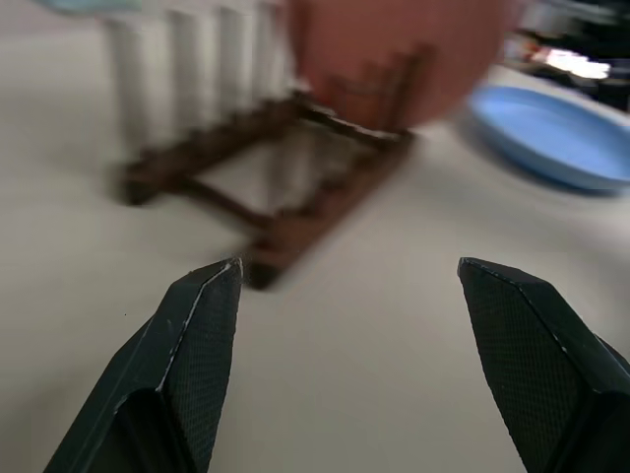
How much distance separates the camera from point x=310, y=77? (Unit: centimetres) roughly 32.3 centimetres
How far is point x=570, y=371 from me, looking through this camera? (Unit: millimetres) roughly 61 millimetres
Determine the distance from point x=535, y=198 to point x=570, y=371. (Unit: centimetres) roughly 31.6 centimetres
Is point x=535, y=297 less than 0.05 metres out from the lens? no
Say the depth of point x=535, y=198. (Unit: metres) roughly 0.334 metres
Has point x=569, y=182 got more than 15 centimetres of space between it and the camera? yes
